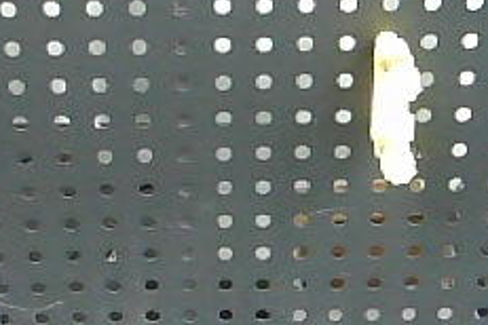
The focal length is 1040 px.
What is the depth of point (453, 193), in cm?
42.5
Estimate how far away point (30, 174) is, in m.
0.415
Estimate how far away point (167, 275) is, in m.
0.440
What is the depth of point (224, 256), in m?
0.437
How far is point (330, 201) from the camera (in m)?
0.427
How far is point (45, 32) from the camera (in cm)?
38.8
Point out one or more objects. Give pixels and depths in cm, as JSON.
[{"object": "yellow terminal block", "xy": [393, 123], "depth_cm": 36.7}, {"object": "black perforated pegboard panel", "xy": [60, 117], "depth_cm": 40.5}]
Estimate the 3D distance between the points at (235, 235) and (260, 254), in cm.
1.4
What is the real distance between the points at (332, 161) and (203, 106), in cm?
5.7
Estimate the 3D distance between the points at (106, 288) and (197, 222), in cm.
4.9
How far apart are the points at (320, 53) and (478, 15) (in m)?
0.061
